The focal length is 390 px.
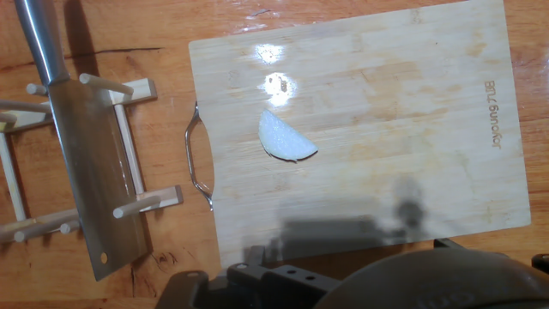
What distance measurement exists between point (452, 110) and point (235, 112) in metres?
0.227

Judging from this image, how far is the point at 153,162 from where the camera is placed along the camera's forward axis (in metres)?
0.428

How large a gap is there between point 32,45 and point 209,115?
166mm

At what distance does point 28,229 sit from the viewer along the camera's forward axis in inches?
12.79

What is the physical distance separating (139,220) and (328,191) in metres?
0.204

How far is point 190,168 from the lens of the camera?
425mm

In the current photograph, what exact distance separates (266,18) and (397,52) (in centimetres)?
14.5

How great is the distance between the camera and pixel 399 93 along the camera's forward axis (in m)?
0.407

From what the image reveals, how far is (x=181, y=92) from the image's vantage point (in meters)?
0.426

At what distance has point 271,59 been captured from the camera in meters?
0.409

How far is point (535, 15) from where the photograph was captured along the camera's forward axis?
1.343 feet

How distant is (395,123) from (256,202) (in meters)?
0.169

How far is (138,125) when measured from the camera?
427mm

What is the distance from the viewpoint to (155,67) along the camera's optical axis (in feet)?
1.396

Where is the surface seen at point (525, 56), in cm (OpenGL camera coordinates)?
(25.9, 10.6, -41.1)

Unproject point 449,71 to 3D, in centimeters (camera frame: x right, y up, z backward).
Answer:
(17.7, 8.8, -40.6)

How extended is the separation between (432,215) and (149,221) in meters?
0.305

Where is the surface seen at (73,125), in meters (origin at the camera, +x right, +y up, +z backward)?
(-0.183, 0.027, -0.345)
